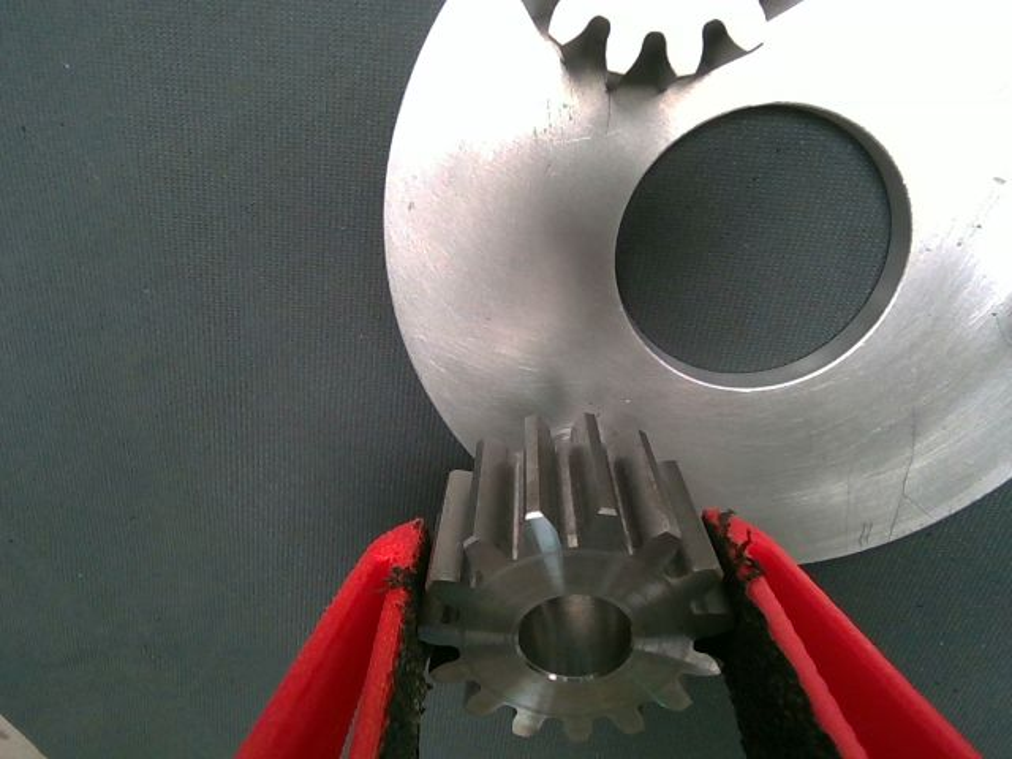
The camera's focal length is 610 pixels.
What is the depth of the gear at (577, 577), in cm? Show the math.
Real size ~ 3.8 cm
Endpoints: (433, 559), (723, 596)
Size in the image = sqrt((723 - 433)**2 + (596 - 559)**2) = 292 px
Depth = focal length * real size / size in the image = 610 * 3.8 / 292 = 7.9 cm
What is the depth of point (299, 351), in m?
0.13
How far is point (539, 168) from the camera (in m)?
0.10
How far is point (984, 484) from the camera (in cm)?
11.9
